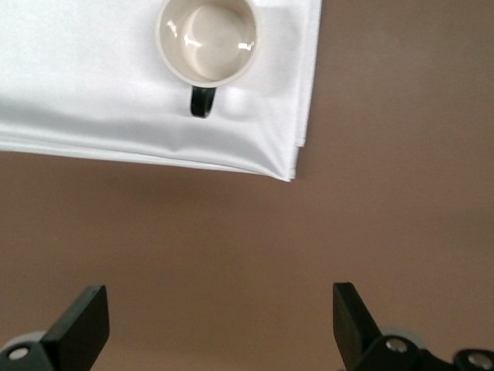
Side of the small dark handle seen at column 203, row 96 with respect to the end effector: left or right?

Left.

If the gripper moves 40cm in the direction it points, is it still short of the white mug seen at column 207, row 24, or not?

No

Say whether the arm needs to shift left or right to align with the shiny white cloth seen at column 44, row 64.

Looks like left.

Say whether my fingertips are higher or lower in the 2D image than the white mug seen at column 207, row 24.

The fingertips are lower in the 2D image.

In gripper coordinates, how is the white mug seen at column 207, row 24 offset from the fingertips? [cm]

Go 2.9cm left, 16.7cm up and 27.6cm forward.

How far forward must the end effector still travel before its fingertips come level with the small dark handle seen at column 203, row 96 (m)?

0.215m.

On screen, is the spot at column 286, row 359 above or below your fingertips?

The spot at column 286, row 359 appears below the fingertips in the 2D image.

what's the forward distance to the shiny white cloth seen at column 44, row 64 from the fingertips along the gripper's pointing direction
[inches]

About 11.2in along the axis.

